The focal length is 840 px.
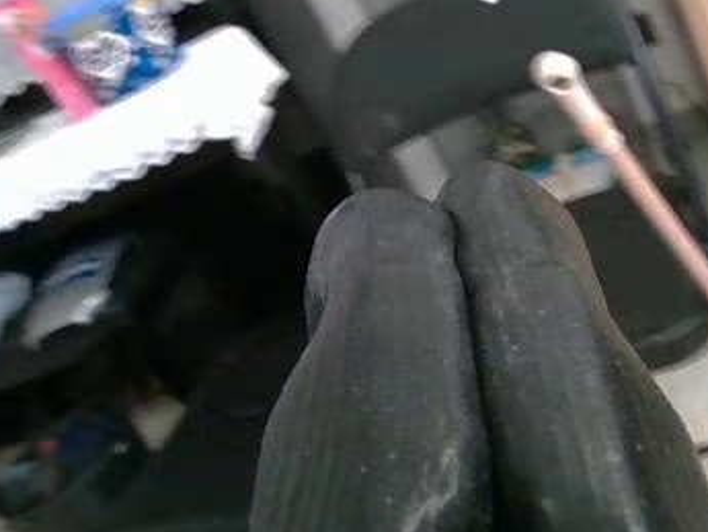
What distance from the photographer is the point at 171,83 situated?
4.556 ft

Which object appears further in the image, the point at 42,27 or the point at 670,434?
the point at 42,27

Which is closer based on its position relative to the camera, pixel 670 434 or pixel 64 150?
pixel 670 434

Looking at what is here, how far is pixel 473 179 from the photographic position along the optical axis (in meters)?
0.094

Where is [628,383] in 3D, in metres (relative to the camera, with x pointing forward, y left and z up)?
(0.066, -0.022, -0.009)

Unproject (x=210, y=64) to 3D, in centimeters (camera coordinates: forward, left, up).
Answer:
(138.9, 24.1, 33.8)

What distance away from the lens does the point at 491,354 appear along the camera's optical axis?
66 millimetres

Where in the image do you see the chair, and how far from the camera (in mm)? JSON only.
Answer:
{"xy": [483, 33], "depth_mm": 1053}

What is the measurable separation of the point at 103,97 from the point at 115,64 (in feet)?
0.233

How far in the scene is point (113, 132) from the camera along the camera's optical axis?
141.6cm

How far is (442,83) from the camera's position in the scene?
1.085 metres

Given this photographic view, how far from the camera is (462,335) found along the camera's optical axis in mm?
68

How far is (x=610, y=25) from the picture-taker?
38.85 inches

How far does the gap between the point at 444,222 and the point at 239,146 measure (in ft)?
4.303

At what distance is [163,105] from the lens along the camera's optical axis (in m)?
1.374

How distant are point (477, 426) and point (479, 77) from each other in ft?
3.432

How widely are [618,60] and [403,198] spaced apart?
0.992 meters
